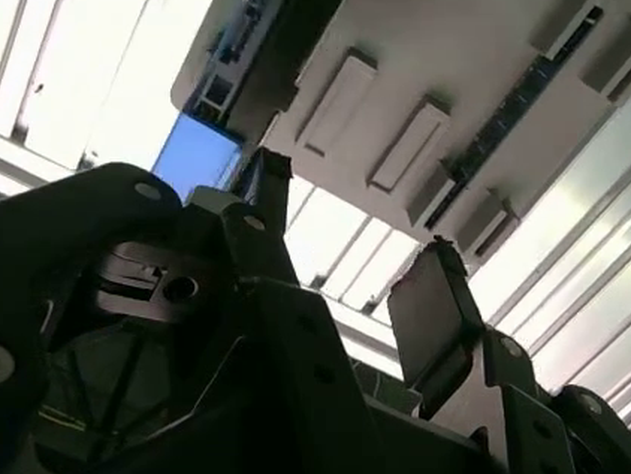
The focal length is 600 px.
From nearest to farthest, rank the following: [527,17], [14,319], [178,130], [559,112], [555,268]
[14,319] → [178,130] → [527,17] → [559,112] → [555,268]

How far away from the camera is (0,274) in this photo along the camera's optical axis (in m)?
0.072

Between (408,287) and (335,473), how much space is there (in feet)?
0.299

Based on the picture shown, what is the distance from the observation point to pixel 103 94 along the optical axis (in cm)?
33.0

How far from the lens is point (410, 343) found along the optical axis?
140mm

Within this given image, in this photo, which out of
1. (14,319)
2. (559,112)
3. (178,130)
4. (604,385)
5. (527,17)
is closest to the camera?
(14,319)

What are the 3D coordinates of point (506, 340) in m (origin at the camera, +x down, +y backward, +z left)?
(0.021, -0.120, -0.039)

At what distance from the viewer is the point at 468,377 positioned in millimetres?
113

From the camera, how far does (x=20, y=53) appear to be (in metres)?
0.318

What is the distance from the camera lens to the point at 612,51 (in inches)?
11.97

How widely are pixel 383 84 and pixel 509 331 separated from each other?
0.646ft

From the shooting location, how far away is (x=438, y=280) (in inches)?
5.55

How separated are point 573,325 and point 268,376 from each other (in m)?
0.376

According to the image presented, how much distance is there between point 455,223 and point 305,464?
0.306 m

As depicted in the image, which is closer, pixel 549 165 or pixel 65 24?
pixel 65 24

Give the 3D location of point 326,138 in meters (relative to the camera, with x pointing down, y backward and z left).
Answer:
(-0.053, -0.325, -0.006)

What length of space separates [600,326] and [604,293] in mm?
28

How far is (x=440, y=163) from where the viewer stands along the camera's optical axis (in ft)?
1.107

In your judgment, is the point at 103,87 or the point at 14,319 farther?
the point at 103,87

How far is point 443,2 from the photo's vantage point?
0.976ft

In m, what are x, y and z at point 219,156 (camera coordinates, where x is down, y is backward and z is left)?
(-0.024, -0.176, 0.028)

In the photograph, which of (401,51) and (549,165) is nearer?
(401,51)
